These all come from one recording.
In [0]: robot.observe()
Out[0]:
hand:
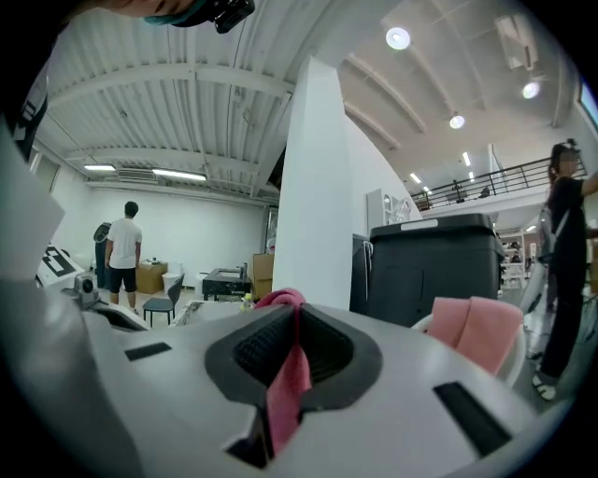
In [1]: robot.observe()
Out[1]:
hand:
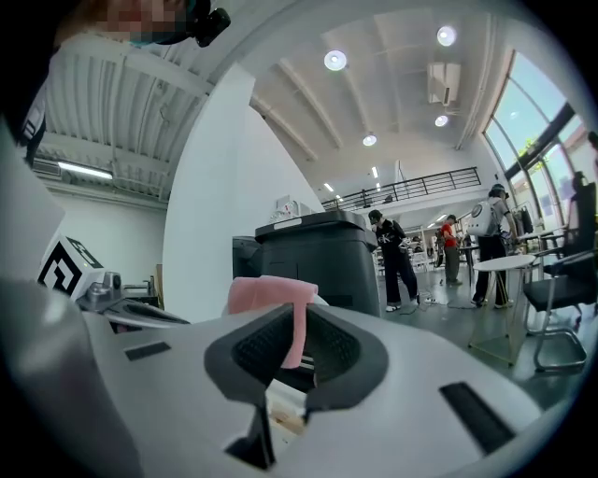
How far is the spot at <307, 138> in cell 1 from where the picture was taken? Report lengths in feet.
15.7
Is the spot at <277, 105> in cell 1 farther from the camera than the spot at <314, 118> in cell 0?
Yes
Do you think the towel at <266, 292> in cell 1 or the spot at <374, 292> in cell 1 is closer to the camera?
towel at <266, 292> in cell 1
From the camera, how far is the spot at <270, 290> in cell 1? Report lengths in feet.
0.6
